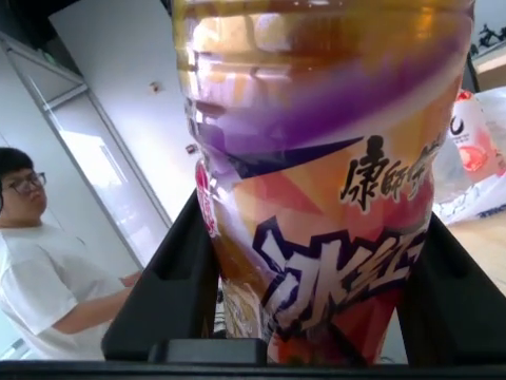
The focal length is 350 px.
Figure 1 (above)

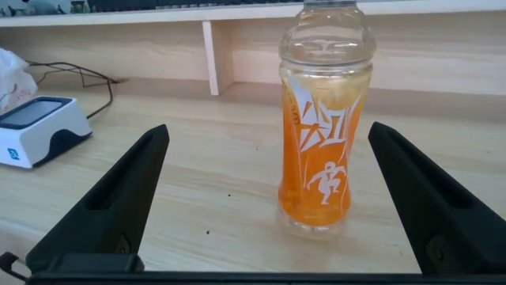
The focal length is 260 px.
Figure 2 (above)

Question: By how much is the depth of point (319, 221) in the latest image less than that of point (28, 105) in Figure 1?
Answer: 2.430 metres

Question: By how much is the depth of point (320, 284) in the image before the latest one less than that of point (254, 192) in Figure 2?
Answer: 0.232 metres

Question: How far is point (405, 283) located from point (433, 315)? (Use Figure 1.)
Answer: 0.016 metres

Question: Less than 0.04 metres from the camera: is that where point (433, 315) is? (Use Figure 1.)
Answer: no

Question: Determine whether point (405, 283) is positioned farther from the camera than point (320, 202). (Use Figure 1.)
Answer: yes

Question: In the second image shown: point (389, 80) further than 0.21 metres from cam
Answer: yes

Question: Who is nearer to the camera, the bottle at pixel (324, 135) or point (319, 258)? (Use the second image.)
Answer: the bottle at pixel (324, 135)

